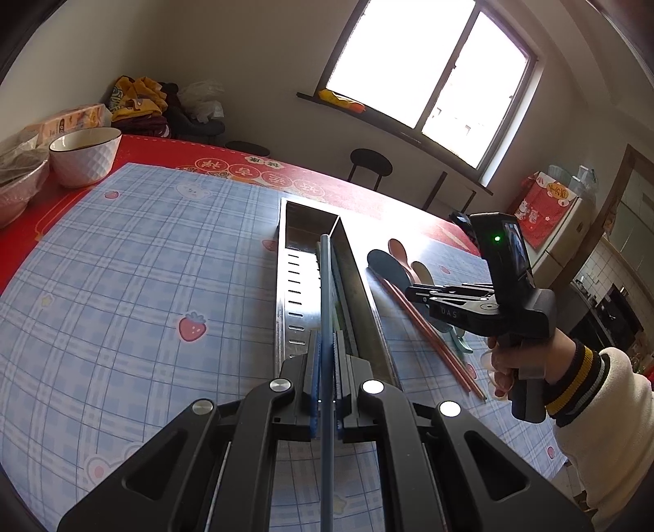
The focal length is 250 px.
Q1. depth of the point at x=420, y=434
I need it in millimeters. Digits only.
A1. 64

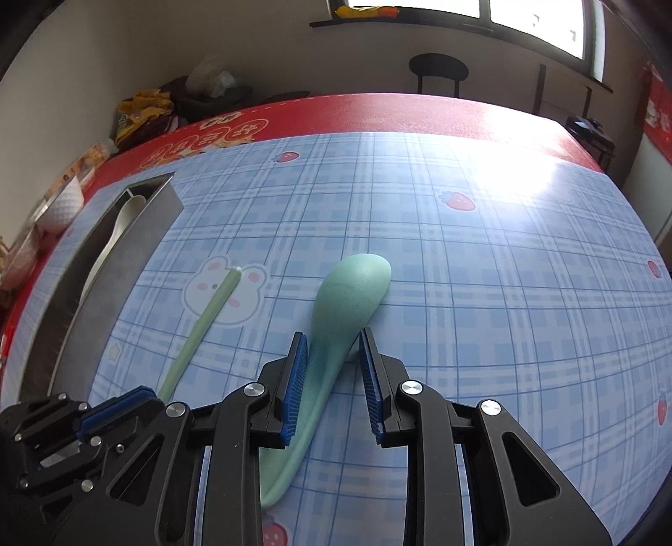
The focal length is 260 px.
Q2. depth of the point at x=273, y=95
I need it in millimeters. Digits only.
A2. 966

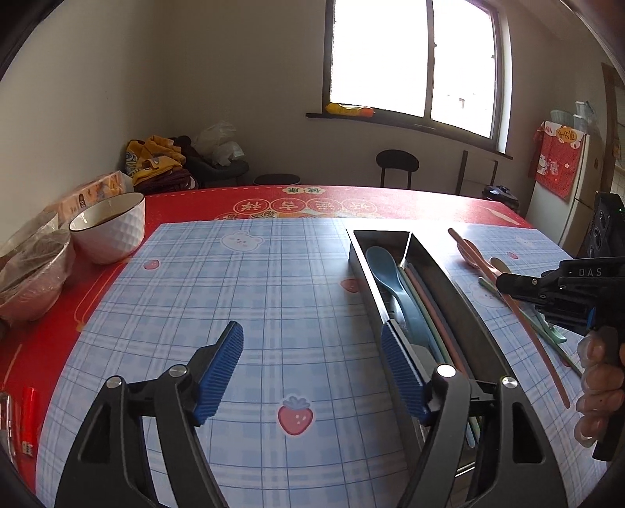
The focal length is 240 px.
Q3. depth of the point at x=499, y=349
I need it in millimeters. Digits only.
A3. 136

